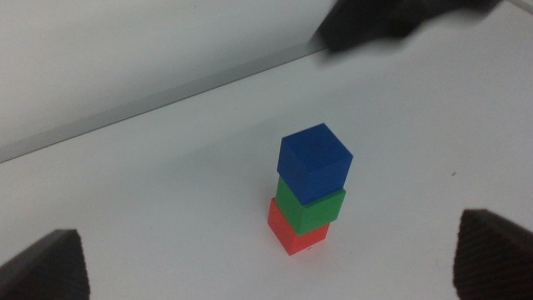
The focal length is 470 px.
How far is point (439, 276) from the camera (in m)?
0.520
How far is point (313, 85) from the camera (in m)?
0.729
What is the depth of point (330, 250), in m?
0.534
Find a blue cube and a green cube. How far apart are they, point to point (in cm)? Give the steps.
Blue cube: at (316, 158), depth ~ 44.0 cm
Green cube: at (308, 216), depth ~ 47.4 cm
Difference in the image plane ~ 6.0 cm
Depth difference = 47.4 - 44.0 = 3.4 cm
Total distance = sqrt(difference in the image plane**2 + depth difference**2) = sqrt(6.0**2 + 3.4**2) = 6.9 cm
